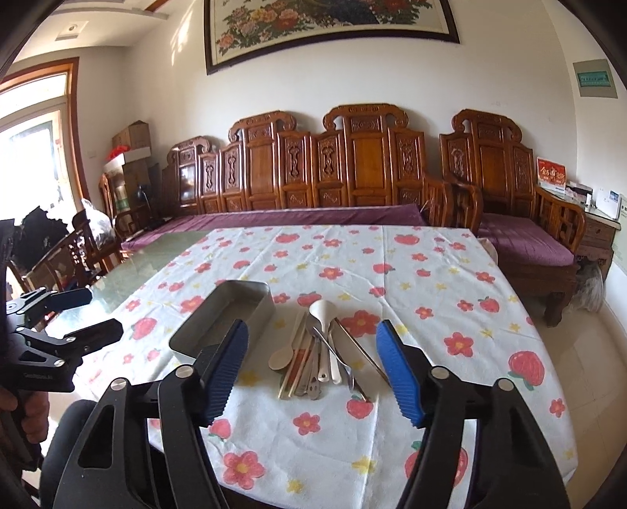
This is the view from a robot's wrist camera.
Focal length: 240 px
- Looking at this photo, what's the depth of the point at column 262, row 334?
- 0.42 m
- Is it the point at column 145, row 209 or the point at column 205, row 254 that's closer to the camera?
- The point at column 205, row 254
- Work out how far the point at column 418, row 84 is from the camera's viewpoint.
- 1.07 m
